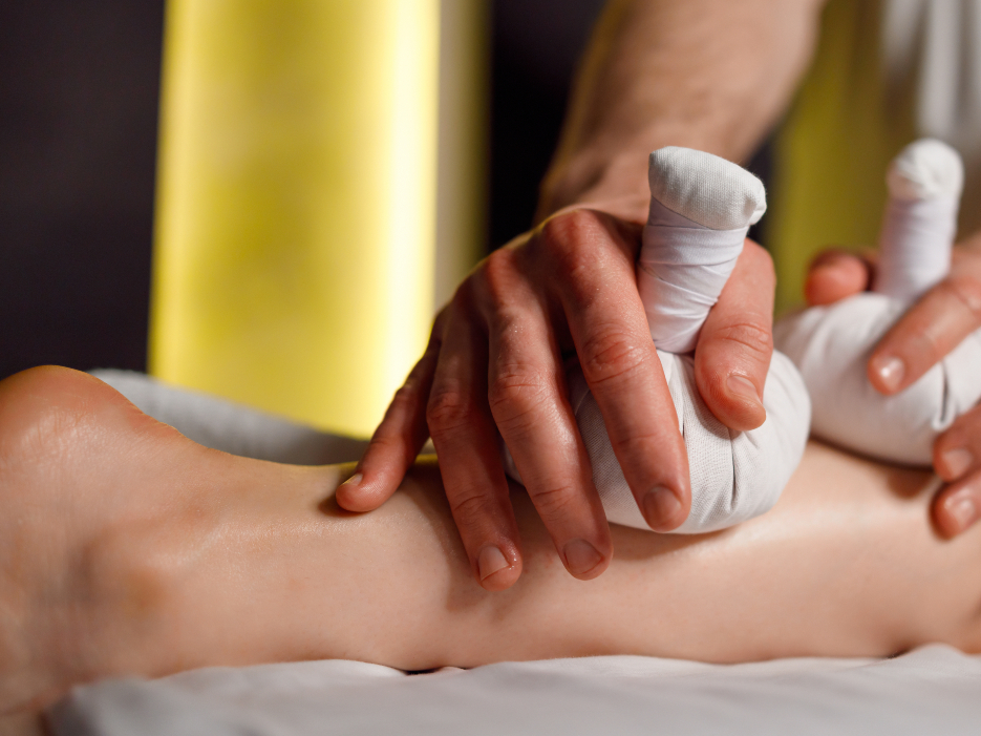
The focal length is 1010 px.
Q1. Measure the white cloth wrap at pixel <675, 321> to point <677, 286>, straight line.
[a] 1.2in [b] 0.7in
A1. b

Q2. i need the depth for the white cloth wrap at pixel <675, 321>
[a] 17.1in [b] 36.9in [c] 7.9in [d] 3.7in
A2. a

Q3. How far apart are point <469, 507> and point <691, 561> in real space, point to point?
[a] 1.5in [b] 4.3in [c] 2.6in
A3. b

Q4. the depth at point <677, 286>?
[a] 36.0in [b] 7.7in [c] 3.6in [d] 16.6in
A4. d

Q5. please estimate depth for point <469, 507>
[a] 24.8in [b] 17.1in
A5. b

